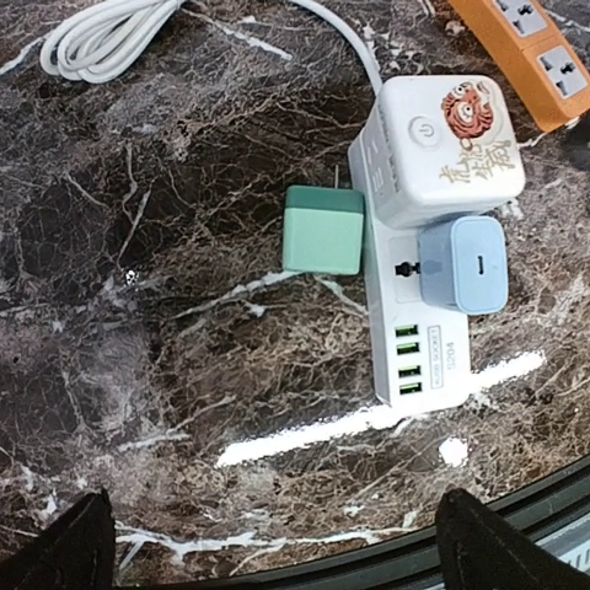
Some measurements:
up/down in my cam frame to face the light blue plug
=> Move the hand up.
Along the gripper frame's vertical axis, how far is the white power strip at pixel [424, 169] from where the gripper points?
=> Shift 7.1 centimetres up.
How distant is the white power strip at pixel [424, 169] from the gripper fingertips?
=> I estimate 13.0 centimetres.
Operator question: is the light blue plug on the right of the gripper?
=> Yes
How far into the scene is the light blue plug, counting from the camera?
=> Close to 16.7 centimetres.
